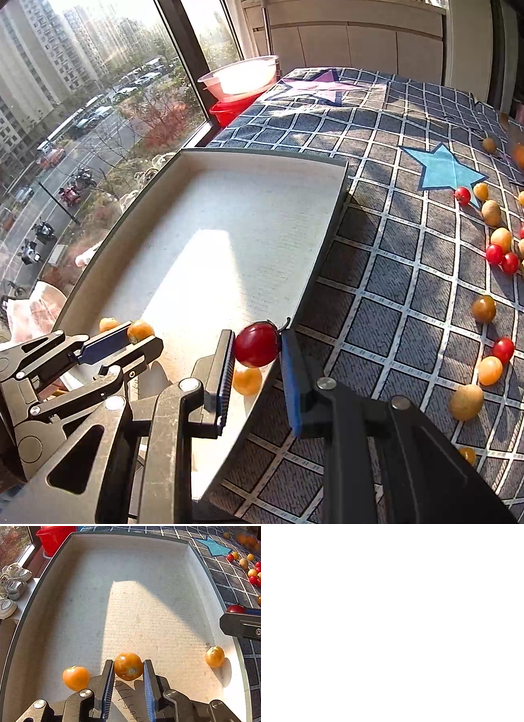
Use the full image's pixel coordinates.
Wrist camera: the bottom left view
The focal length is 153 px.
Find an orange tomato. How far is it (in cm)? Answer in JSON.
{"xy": [128, 666], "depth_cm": 11.0}
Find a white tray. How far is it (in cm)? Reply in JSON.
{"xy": [48, 575], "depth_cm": 16.1}
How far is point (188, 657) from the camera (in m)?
0.144
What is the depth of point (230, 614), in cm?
10.0
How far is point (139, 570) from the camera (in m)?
0.212
